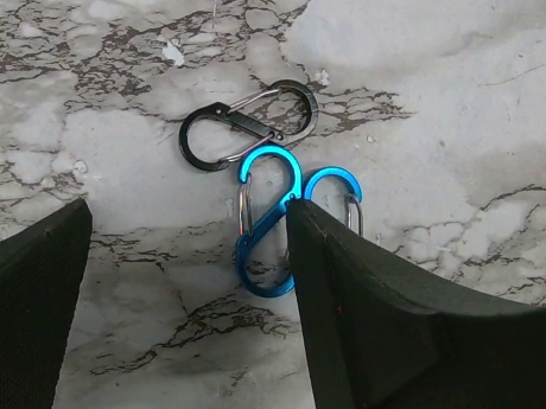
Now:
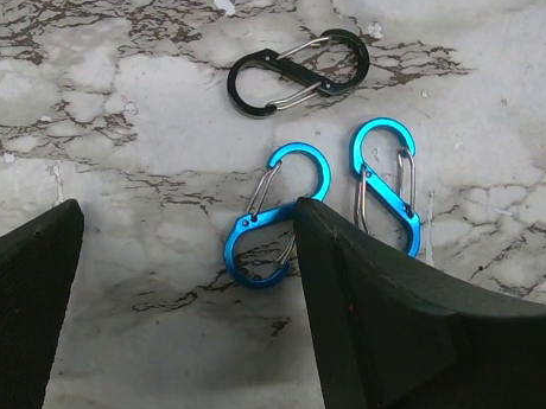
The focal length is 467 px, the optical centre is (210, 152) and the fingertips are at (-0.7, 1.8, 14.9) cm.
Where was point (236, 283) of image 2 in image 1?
[195, 338]
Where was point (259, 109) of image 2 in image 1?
[211, 164]
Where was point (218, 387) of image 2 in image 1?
out of view
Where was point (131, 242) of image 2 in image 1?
[86, 305]
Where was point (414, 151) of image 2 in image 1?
[361, 196]
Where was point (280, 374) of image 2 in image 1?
out of view
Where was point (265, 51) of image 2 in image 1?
[216, 104]
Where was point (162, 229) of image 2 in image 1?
[117, 289]
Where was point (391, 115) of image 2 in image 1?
[339, 162]
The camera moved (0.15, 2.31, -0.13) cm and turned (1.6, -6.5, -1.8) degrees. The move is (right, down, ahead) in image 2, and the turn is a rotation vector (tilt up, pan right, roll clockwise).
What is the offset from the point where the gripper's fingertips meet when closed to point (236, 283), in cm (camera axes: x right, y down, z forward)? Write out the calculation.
In image 1: (195, 338)
Lens distortion: small
Without the rotation = (195, 338) rotated by (-1.6, 6.5, 1.8) degrees = (242, 354)
Shift in y = 354 - 283 = 71 px
Pixels from centre = 354 - 152 = 202 px
Depth = (focal length * move down - pixels from centre * move ahead) / shift = (467 * 2.31 - 202 * (-0.13)) / 71 = (1078.77 - (-26.26)) / 71 = 1105.03 / 71 = 15.6 cm
Right of the camera = (x - centre x) * depth / focal length = (236 - 210) * 15.6 / 467 = 0.9 cm
Down from the camera = (y - centre y) * depth / focal length = (283 - 152) * 15.6 / 467 = 4.4 cm
Offset = (right, down, depth) - fingertips = (0.9, 4.4, 15.6) - (-0.7, 1.8, 14.9) = (1.6, 2.6, 0.7) cm
Between the fingers? no
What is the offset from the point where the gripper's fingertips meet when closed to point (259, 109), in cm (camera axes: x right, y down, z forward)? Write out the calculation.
In image 1: (211, 164)
Lens distortion: small
Without the rotation = (211, 164) rotated by (-1.6, 6.5, 1.8) degrees = (264, 178)
Shift in y = 178 - 109 = 69 px
Pixels from centre = 178 - 152 = 26 px
Depth = (focal length * move down - pixels from centre * move ahead) / shift = (467 * 2.31 - 26 * (-0.13)) / 69 = (1078.77 - (-3.38)) / 69 = 1082.15 / 69 = 15.7 cm
Right of the camera = (x - centre x) * depth / focal length = (259 - 210) * 15.7 / 467 = 1.6 cm
Down from the camera = (y - centre y) * depth / focal length = (109 - 152) * 15.7 / 467 = -1.4 cm
Offset = (right, down, depth) - fingertips = (1.6, -1.4, 15.7) - (-0.7, 1.8, 14.9) = (2.3, -3.2, 0.8) cm
Between the fingers? no
